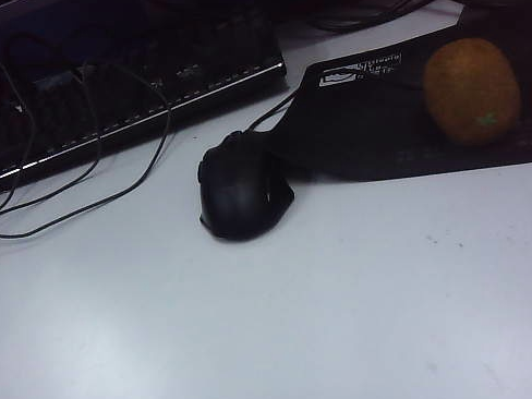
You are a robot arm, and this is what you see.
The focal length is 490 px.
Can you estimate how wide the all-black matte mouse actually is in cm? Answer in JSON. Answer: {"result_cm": 6.1}
